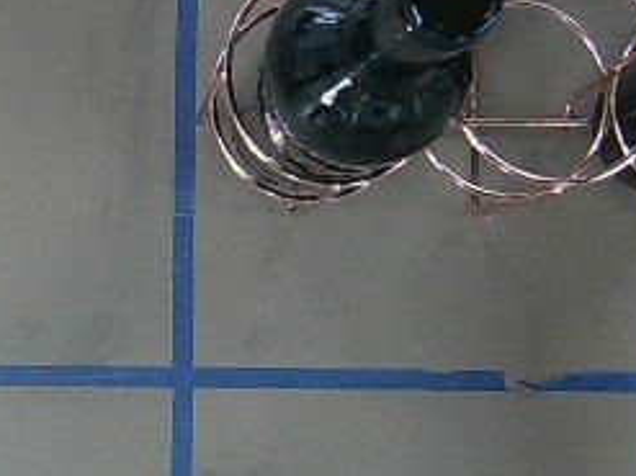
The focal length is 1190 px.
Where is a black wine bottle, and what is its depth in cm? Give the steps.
Position in the image: (366, 70)
Opposite edges: (284, 7), (467, 85)
Size in the image = √((467 − 284)² + (85 − 7)²) = 199 px
Physical size ≈ 6.7 cm
Depth = focal length × physical size ÷ size in the image = 1190 × 6.7 ÷ 199 = 40.1 cm
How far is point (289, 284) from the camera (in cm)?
56.5
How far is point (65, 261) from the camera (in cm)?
56.2
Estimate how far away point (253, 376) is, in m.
0.56
